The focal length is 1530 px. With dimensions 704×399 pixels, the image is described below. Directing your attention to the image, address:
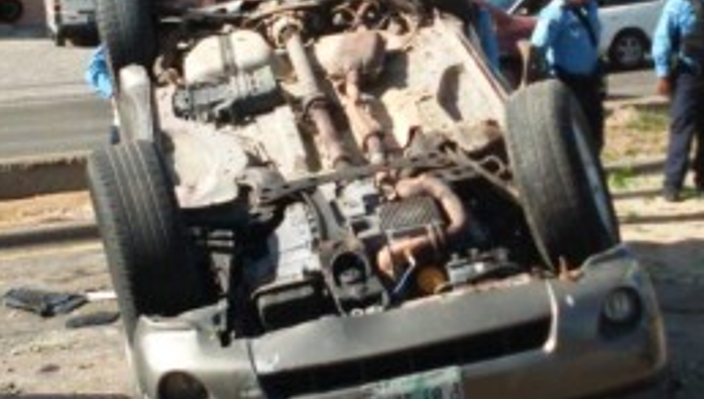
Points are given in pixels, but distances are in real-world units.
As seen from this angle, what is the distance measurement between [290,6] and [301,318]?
285 centimetres

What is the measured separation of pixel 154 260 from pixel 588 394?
156 cm

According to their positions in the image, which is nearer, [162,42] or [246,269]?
[246,269]

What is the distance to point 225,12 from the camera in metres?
7.95

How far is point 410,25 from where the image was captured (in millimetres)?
7583

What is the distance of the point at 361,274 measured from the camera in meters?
5.38

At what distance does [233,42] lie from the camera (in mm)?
7526

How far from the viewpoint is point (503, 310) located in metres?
5.05

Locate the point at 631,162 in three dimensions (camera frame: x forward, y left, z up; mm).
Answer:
(11282, -2086, 271)

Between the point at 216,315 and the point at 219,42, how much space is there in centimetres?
261

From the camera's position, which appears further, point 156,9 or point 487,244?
point 156,9

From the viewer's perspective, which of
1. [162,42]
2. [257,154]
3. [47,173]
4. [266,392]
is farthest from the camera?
[47,173]

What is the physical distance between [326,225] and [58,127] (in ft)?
49.3

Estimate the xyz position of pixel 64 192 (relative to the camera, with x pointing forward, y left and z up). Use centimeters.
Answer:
(1189, 217, 6)

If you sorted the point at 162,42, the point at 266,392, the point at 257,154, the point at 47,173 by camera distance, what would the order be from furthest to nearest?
the point at 47,173 > the point at 162,42 > the point at 257,154 > the point at 266,392

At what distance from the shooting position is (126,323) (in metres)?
5.59

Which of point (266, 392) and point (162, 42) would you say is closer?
point (266, 392)

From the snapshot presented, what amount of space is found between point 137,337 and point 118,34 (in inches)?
103

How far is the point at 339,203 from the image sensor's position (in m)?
5.96

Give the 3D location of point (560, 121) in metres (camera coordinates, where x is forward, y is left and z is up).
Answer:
(5.66, -0.78, 0.29)

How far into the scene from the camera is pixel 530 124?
5670 mm

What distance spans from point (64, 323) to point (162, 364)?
3.06 meters

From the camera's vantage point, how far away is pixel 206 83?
721 centimetres
